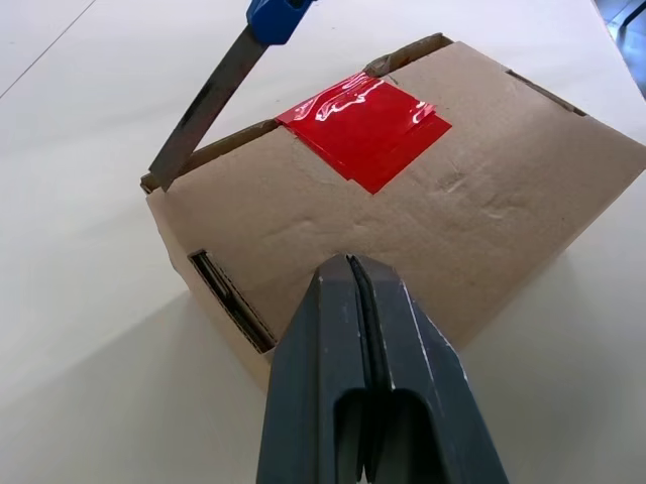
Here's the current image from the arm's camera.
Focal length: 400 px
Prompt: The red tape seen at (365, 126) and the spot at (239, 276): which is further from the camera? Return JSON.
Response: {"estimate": "red tape seen at (365, 126)"}

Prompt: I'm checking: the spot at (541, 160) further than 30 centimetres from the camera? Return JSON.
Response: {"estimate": false}

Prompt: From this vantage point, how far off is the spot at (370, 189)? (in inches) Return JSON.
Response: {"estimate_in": 4.7}

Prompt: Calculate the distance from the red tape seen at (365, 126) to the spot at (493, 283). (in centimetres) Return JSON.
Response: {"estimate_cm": 6.6}

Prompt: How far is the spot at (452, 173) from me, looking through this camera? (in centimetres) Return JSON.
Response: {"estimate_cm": 12.3}

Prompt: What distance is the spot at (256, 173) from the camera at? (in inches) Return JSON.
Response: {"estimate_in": 4.8}

